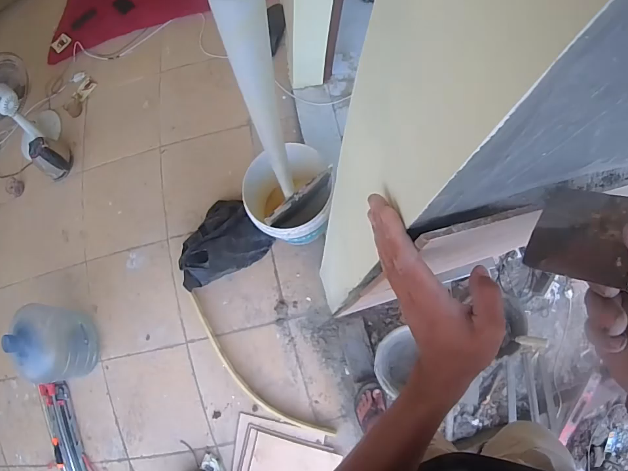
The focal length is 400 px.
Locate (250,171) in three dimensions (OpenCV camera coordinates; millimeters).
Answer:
(-200, -195, 1228)

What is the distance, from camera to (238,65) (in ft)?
0.89

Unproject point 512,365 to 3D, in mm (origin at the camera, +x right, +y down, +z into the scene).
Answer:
(781, 526, 1414)

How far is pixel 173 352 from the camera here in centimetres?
139.2

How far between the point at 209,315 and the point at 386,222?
4.157 feet

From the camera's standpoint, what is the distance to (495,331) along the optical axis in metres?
0.28

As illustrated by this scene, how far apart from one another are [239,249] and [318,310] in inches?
14.23

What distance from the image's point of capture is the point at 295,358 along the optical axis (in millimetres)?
1416

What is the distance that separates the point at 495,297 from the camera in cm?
28.7

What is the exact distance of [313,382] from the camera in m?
1.41

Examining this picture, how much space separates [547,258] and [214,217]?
1.21 metres

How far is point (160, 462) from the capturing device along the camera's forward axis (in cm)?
130.7

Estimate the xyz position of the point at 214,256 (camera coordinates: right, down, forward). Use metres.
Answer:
(-0.328, 0.066, 1.287)

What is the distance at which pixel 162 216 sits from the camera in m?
1.52

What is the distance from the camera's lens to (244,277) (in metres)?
1.47
